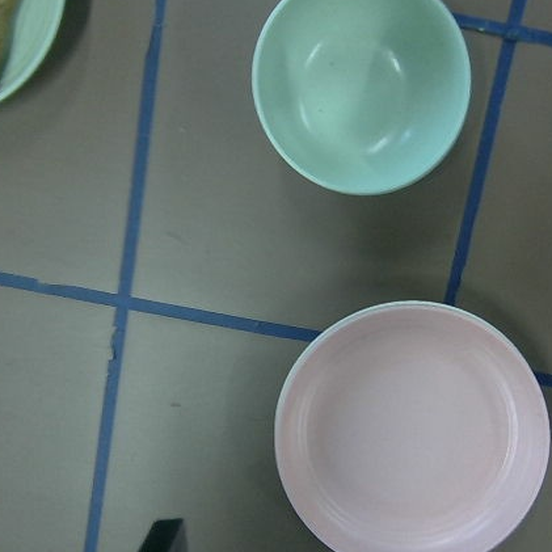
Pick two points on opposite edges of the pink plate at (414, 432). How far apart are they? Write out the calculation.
Physical size ~ 20.5 cm
Edge pixels: (276, 437), (548, 437)
Apparent size = 548 - 276 = 272 px
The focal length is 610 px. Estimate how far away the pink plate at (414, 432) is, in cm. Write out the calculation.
Depth = focal length * physical size / apparent size = 610 * 20.5 / 272 = 46.0 cm
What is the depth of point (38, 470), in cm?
48.6
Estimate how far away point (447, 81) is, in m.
0.402
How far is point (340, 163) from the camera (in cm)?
43.9
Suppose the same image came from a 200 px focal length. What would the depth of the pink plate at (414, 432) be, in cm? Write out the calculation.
Depth = focal length * physical size / apparent size = 200 * 20.5 / 272 = 15.1 cm
